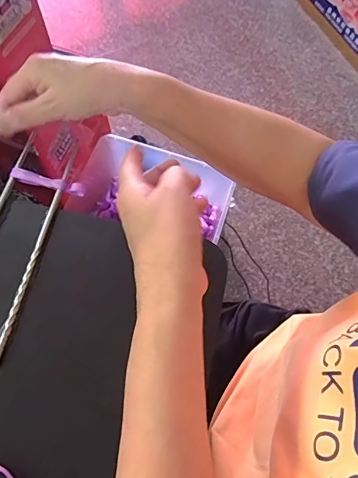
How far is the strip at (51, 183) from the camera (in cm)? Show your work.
Edge pixels: (10, 172), (85, 191)
Real span: about 7.4 cm
Span in the image = sqrt((85 - 10)^2 + (191 - 172)^2) = 77 px
Focal length: about 390 px
Depth = focal length * real span / span in the image = 390 * 7.4 / 77 = 37.5 cm
